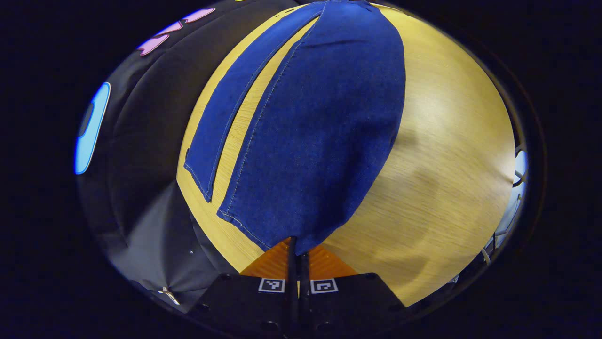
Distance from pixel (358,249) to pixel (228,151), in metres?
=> 0.255 metres
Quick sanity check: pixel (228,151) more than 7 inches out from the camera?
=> yes
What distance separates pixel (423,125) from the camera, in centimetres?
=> 9.1 centimetres
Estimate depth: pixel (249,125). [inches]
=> 8.0 inches
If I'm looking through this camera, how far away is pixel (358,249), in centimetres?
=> 11.8 centimetres
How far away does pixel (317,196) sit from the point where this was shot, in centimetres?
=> 14.0 centimetres
